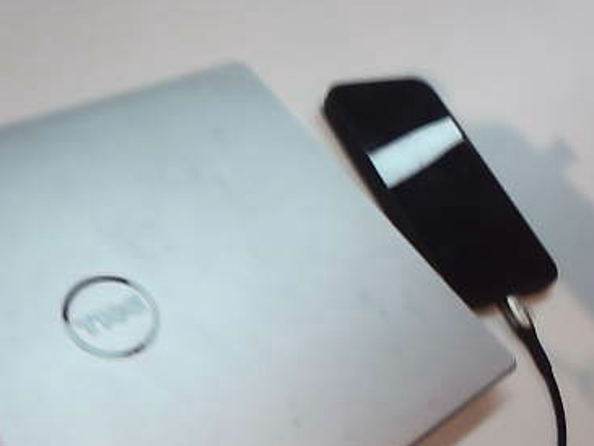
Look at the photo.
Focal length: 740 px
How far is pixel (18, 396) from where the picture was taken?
268 millimetres
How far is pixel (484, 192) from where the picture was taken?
450 millimetres
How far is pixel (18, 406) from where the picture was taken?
266 millimetres
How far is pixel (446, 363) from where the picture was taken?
348 millimetres
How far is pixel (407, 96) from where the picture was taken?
485 millimetres
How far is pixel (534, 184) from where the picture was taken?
487 millimetres
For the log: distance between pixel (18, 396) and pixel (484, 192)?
293 millimetres
